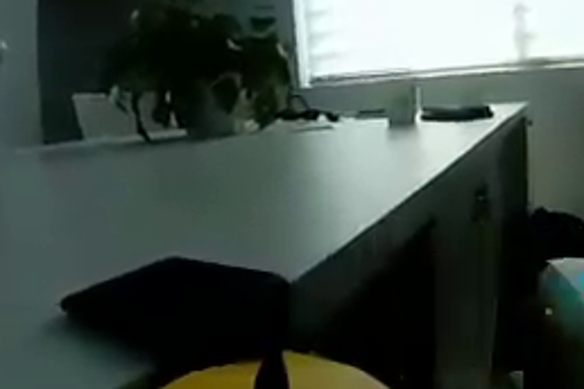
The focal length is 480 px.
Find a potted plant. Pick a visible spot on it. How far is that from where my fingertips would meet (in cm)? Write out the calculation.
Where the fingertips would meet: pixel (259, 309), depth ≈ 12.4 cm
Potted plant: pixel (202, 66), depth ≈ 96.9 cm
Ahead = object depth − fingertip depth = 96.9 − 12.4 = 84.5 cm
Right of the fingertips ≈ -13.4 cm
Down from the fingertips ≈ -17.1 cm
Straight-line distance = √(ahead² + right² + down²) = √(84.5² + (-13.4)² + (-17.1)²) = 87.2 cm
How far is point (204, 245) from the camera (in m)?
0.201
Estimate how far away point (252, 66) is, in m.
0.973
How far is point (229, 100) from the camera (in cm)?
94.2
